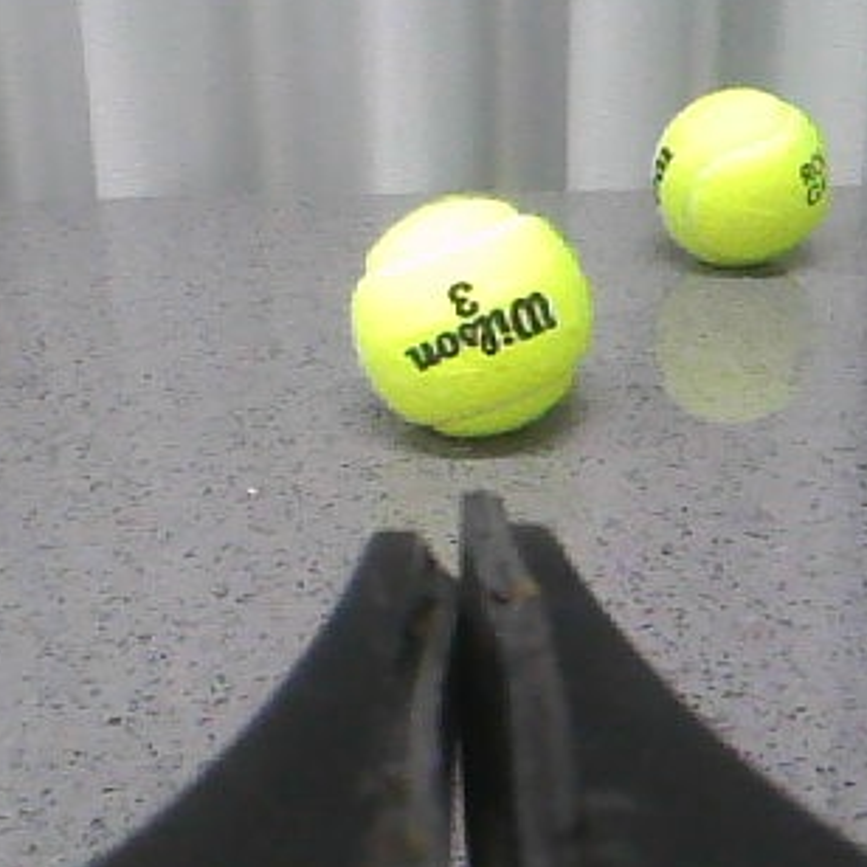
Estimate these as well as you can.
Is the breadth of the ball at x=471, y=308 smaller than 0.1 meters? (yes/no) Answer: yes
